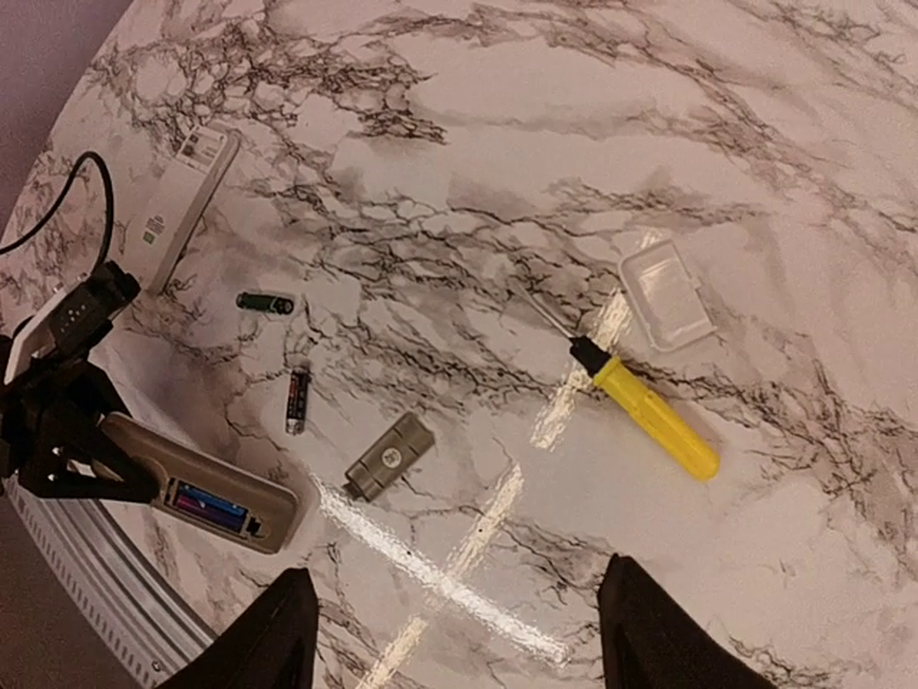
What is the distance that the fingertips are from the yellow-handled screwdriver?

16.6 cm

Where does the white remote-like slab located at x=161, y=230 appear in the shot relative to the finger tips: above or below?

above

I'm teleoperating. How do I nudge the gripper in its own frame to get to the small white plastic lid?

right: 11.3 cm, up: 0.1 cm and forward: 17.3 cm

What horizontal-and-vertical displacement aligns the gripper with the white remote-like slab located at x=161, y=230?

left: 22.4 cm and up: 1.6 cm

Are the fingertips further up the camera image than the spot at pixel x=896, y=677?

yes

